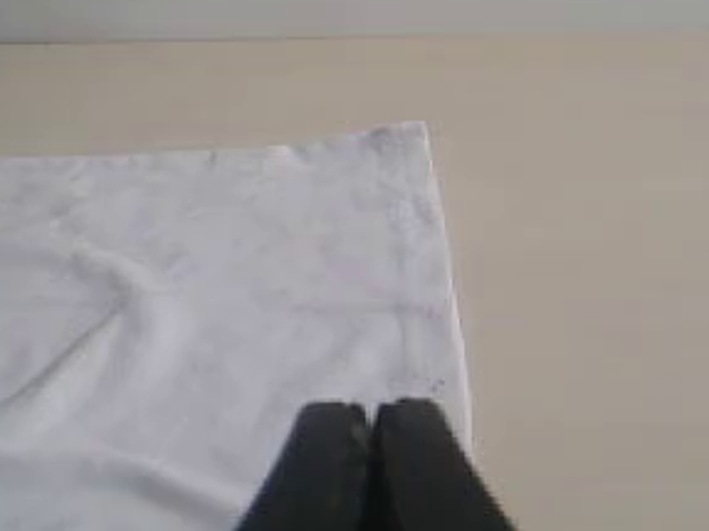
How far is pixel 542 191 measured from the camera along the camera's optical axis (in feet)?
1.597

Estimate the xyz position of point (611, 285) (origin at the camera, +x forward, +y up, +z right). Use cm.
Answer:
(43.6, -0.7, 9.2)

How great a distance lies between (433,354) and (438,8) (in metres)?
0.253

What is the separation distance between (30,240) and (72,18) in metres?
0.186

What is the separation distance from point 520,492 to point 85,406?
0.139 m

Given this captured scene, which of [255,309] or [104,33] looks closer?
[255,309]

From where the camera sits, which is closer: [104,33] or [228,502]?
[228,502]

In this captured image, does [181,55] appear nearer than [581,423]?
No

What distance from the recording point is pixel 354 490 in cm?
9.8

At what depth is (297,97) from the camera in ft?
1.834

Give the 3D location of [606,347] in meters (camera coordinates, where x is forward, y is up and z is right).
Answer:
(0.409, -0.027, 0.084)

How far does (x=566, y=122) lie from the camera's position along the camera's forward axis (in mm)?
533

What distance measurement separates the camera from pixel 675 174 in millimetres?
496

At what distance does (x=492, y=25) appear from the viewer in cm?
60.9

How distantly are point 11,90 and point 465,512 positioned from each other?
0.517 metres

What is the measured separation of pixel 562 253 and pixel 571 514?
12.7cm

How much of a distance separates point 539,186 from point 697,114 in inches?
3.78

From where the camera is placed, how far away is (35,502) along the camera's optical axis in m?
0.361

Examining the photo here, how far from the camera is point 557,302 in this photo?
429 millimetres

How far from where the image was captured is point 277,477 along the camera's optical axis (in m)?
0.100

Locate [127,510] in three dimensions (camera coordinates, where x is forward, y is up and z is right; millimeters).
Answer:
(357, -69, -65)
